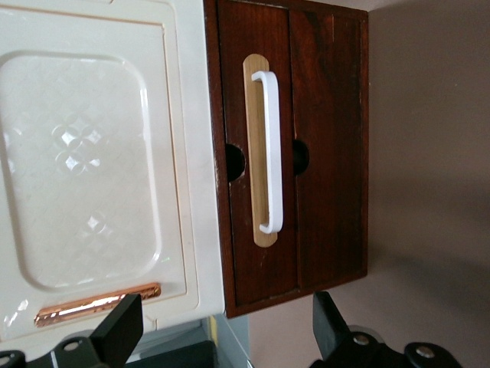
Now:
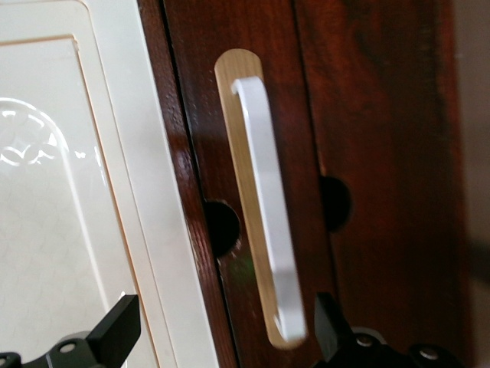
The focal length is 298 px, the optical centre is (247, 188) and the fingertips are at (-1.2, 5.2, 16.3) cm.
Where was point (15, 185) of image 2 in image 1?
[107, 112]
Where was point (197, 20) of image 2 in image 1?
[236, 32]
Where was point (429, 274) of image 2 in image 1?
[346, 208]
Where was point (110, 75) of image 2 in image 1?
[181, 54]
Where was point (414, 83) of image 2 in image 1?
[347, 94]
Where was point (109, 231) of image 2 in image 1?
[165, 153]
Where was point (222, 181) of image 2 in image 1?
[238, 132]
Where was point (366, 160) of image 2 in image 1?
[319, 134]
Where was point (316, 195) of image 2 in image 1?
[290, 150]
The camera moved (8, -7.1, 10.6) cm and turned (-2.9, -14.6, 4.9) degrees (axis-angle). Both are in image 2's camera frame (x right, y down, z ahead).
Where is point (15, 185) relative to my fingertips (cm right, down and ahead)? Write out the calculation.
Same point in image 1: (107, 112)
Lens distortion: small
Corrected for the turn = (107, 112) rotated by (2.9, 14.6, -4.9) degrees = (184, 111)
Parallax in x = 184 - 15 = 169 px
Pixels from centre = 184 - 247 = -63 px
Depth = (focal length · move right - pixels from centre · move ahead) / parallax = (298 · 8 - (-63) · 10.6) / 169 = (2384 - (-667.8)) / 169 = 3051.8 / 169 = 18.1 cm
Right of the camera = (x - centre x) · depth / focal length = (15 - 247) · 18.1 / 298 = -14.1 cm
Down from the camera = (y - centre y) · depth / focal length = (185 - 188) · 18.1 / 298 = -0.2 cm
From the fingertips = (right, down, depth) - fingertips = (-14.1, -0.2, 18.1) - (-1.2, 5.2, 16.3) = (-12.9, -5.4, 1.8) cm
Between the fingers? no
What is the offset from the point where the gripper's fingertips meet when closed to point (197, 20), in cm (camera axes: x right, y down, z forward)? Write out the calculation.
Same point in image 1: (236, 32)
Lens distortion: small
Corrected for the turn = (236, 32) rotated by (2.9, 14.6, -4.9) degrees = (299, 7)
Parallax in x = 299 - 197 = 102 px
Pixels from centre = 299 - 247 = 52 px
Depth = (focal length · move right - pixels from centre · move ahead) / parallax = (298 · 8 - 52 · 10.6) / 102 = (2384 - 551.2) / 102 = 1832.8 / 102 = 18.0 cm
Right of the camera = (x - centre x) · depth / focal length = (197 - 247) · 18.0 / 298 = -3.0 cm
Down from the camera = (y - centre y) · depth / focal length = (20 - 188) · 18.0 / 298 = -10.1 cm
From the fingertips = (right, down, depth) - fingertips = (-3.0, -10.1, 18.0) - (-1.2, 5.2, 16.3) = (-1.8, -15.3, 1.7) cm
Between the fingers? no
